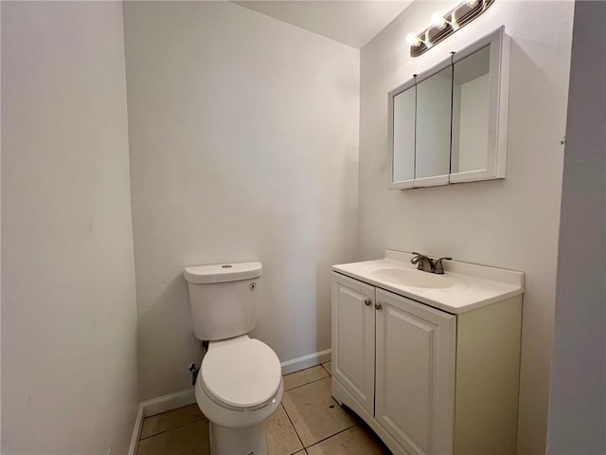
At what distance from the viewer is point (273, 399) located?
38.0 inches

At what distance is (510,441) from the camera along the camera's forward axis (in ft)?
3.37

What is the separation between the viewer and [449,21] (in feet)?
4.04

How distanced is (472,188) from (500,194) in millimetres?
122

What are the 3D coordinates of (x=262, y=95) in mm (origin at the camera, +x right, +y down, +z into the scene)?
(-255, -838, 1551)

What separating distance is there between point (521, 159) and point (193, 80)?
5.46 feet

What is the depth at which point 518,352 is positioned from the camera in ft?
3.35

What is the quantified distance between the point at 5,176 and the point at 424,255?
1570 mm

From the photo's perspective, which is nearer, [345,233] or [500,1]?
[500,1]

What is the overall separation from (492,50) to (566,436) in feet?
4.40

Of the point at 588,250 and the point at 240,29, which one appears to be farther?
the point at 240,29

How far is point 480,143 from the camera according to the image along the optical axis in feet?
3.69

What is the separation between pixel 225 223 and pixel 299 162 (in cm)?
65

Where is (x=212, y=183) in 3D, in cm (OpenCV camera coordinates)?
(-54, -26, 146)

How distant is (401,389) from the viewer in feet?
3.44

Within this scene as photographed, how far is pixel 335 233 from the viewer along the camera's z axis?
186cm

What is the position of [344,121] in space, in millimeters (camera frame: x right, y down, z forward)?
(309, -792, 1834)

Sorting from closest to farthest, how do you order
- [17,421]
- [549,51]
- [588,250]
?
[588,250] → [17,421] → [549,51]

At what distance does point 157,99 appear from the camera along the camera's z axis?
1.31 meters

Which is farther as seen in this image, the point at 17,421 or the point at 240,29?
the point at 240,29

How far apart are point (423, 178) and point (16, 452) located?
165 centimetres

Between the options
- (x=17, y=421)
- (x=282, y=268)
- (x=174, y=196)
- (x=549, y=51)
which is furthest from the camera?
(x=282, y=268)

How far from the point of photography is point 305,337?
180 centimetres
